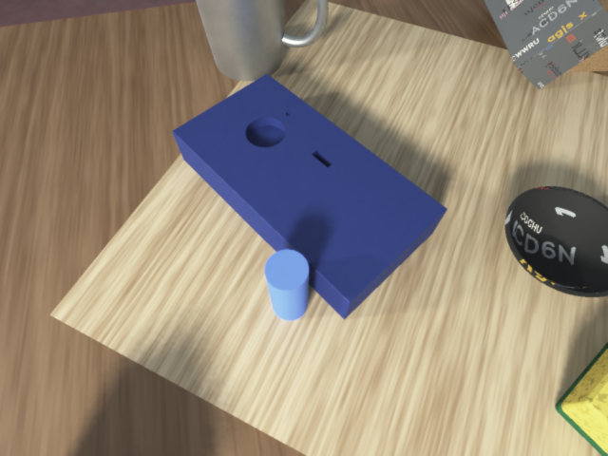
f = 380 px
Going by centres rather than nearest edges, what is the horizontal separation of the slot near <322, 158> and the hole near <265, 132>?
0.053 m
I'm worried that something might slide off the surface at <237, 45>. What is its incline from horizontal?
86°
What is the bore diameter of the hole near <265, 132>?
0.033 m
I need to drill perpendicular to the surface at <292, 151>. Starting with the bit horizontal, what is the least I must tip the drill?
90°
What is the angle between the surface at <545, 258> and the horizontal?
0°
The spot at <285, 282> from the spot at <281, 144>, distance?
0.128 m
